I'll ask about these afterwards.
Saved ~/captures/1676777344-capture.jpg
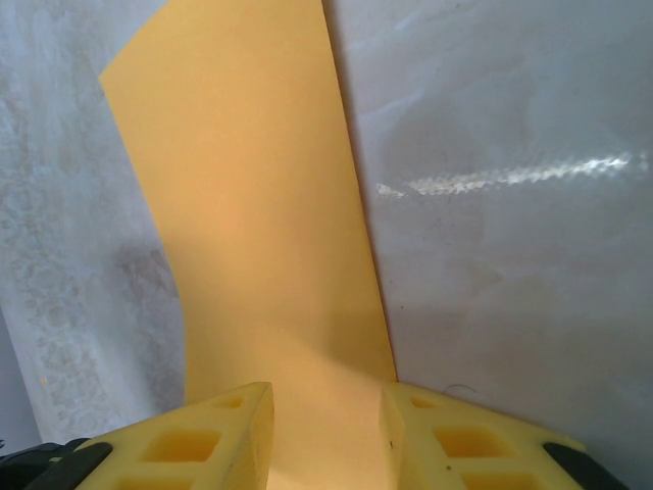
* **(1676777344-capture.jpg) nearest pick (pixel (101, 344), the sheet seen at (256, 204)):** the sheet seen at (256, 204)
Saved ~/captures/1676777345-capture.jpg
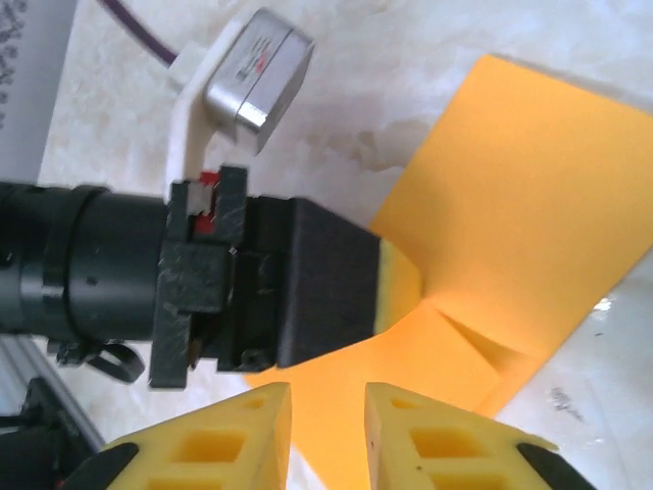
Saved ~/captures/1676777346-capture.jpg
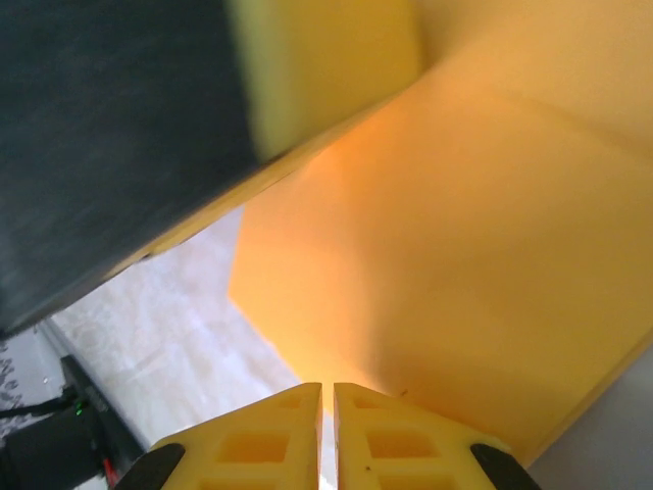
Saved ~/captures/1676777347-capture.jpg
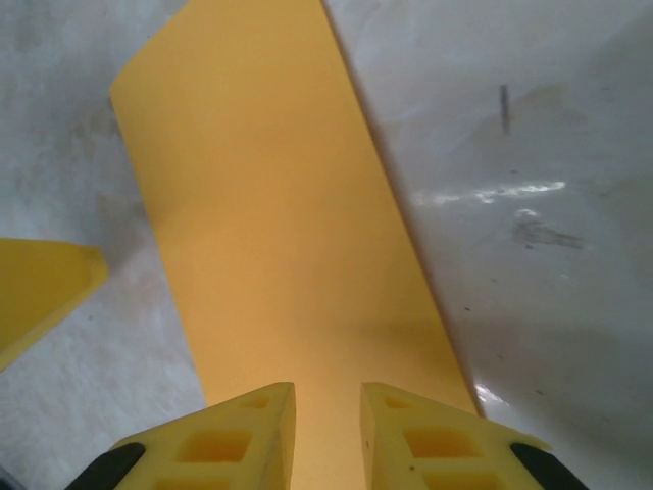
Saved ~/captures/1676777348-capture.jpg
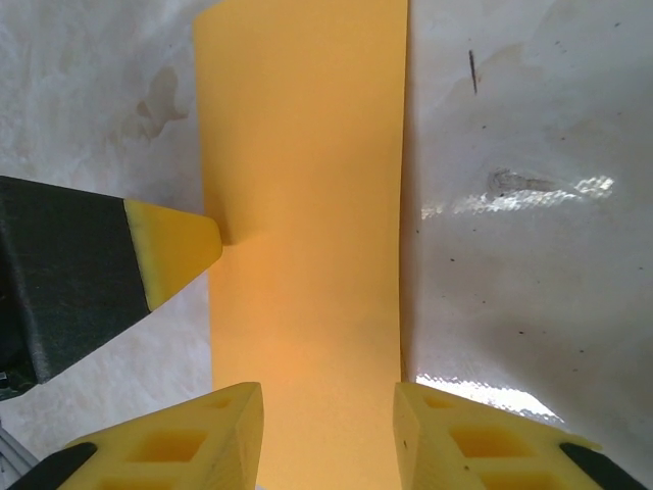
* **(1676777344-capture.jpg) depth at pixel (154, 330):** 177 mm
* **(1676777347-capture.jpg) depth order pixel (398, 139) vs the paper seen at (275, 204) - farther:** the paper seen at (275, 204)
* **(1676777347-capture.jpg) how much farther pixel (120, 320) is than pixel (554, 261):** 116 mm
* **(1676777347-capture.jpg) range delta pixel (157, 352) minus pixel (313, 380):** 55 mm
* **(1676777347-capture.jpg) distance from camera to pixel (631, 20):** 74 mm
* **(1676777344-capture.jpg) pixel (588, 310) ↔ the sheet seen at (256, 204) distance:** 78 mm
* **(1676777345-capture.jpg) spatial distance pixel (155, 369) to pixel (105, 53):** 437 mm
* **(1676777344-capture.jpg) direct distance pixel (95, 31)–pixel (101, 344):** 170 mm
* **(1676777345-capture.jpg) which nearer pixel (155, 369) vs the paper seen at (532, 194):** pixel (155, 369)
